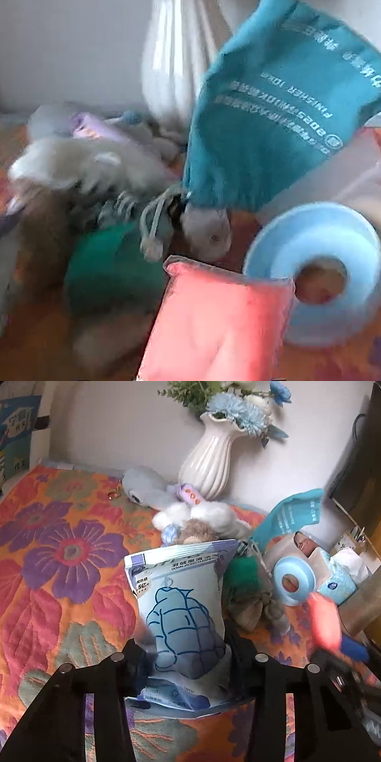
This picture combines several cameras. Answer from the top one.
<question>Can you tell how far the bag at 278,97 is from the camera? Roughly is fine. Answer in a sentence.</question>
<answer>The bag at 278,97 lies at roughly 0.21 meters from the camera.</answer>
<question>Out of pixel 40,7 and pixel 69,180, which is closer in? Answer in a sentence.</question>
<answer>For pixel 40,7 versus pixel 69,180, closer to the camera is pixel 69,180.</answer>
<question>Which is the far one, pixel 2,10 or pixel 331,280? Answer in a sentence.</question>
<answer>Between pixel 2,10 and pixel 331,280, the greater distance from the camera belongs to pixel 2,10.</answer>
<question>Pixel 261,26 and pixel 299,68: which one is nearer to the camera? Answer in a sentence.</question>
<answer>Comparing how far pixel 261,26 and pixel 299,68 are from the camera, the nearer is pixel 261,26.</answer>
<question>what is distance of pixel 70,8 to the camera
Roughly is fine. Answer in a sentence.</question>
<answer>Along the camera's viewing axis, pixel 70,8 is 0.46 meters out.</answer>
<question>Straight-line distance, the bag at 278,97 to pixel 261,26? Roughly is fine. Answer in a sentence.</question>
<answer>As the crow flies, the bag at 278,97 to pixel 261,26 is 0.05 meters.</answer>
